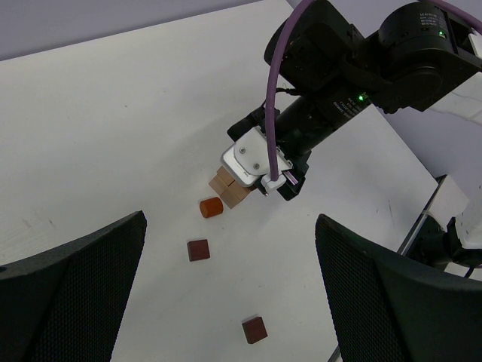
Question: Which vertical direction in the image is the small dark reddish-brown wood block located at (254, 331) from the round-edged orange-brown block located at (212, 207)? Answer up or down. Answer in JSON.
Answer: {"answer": "down"}

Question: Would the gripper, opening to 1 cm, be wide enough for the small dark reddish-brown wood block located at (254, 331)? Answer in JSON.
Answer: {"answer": false}

